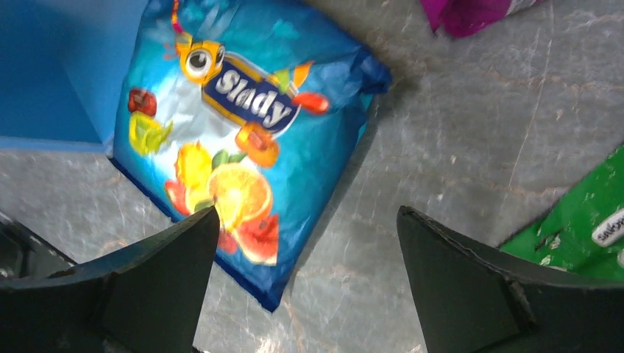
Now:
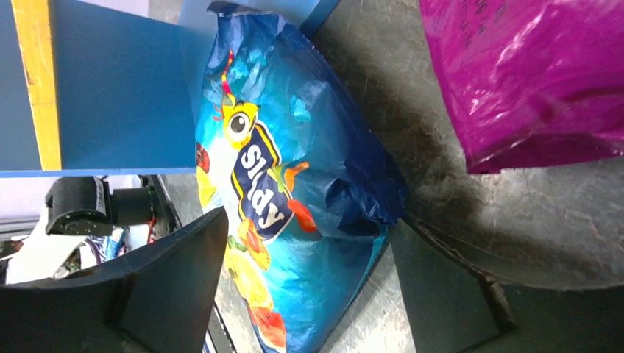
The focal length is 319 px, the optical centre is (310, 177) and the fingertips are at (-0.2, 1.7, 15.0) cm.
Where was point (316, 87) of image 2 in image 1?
[303, 10]
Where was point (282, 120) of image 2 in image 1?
[262, 45]
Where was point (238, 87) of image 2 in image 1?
[193, 28]
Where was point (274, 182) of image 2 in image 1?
[275, 86]
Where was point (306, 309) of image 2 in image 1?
[307, 197]
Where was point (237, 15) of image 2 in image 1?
out of view
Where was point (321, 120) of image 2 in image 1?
[316, 31]
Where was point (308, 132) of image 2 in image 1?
[303, 43]
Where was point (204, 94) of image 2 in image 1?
[147, 34]
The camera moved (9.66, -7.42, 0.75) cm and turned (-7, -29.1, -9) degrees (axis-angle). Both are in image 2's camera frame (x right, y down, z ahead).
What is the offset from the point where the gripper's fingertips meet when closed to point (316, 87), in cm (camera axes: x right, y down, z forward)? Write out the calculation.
Match in image 1: (303, 10)
Lens distortion: small
Corrected for the turn = (303, 10) rotated by (7, 29.1, 9) degrees = (525, -61)
Shift in x = 525 − 316 = 209 px
Pixels from centre = 525 − 310 = 215 px
Depth = (focal length × move right − pixels from centre × move ahead) ÷ shift = (319 × 9.66 − 215 × 0.75) ÷ 209 = (3081.54 − 161.25) ÷ 209 = 2920.29 ÷ 209 = 14.0 cm
Right of the camera = (x − centre x) × depth ÷ focal length = (316 − 310) × 14.0 ÷ 319 = 0.3 cm
Down from the camera = (y − centre y) × depth ÷ focal length = (87 − 177) × 14.0 ÷ 319 = -3.9 cm
Offset = (right, down, depth) − fingertips = (0.3, -3.9, 14.0) − (-0.2, 1.7, 15.0) = (0.5, -5.6, -1.0) cm
If I closed now, would that point be between the fingertips? no
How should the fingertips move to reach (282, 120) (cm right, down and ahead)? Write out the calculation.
Match in image 1: (262, 45)
Lens distortion: small
Corrected for the turn = (262, 45) rotated by (7, 29.1, 9) degrees = (460, -9)
Shift in x = 460 − 282 = 178 px
Pixels from centre = 460 − 310 = 150 px
Depth = (focal length × move right − pixels from centre × move ahead) ÷ shift = (319 × 9.66 − 150 × 0.75) ÷ 178 = (3081.54 − 112.5) ÷ 178 = 2969.04 ÷ 178 = 16.7 cm
Right of the camera = (x − centre x) × depth ÷ focal length = (282 − 310) × 16.7 ÷ 319 = -1.5 cm
Down from the camera = (y − centre y) × depth ÷ focal length = (120 − 177) × 16.7 ÷ 319 = -3.0 cm
Offset = (right, down, depth) − fingertips = (-1.5, -3.0, 16.7) − (-0.2, 1.7, 15.0) = (-1.3, -4.7, 1.7) cm
If I closed now, would that point be between the fingertips? no
